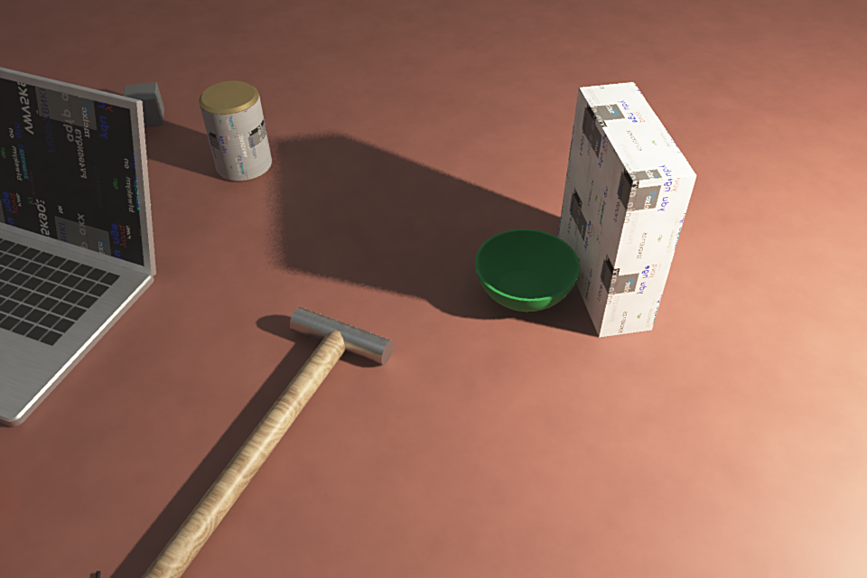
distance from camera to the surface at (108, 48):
50.0 in.
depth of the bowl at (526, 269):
34.9 in.
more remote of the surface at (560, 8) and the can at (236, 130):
The surface at (560, 8).
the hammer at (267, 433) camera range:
28.0 in.
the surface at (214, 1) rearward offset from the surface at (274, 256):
18.7 in.
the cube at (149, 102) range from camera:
42.6 in.
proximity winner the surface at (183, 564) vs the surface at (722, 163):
The surface at (183, 564).
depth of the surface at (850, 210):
37.9 in.
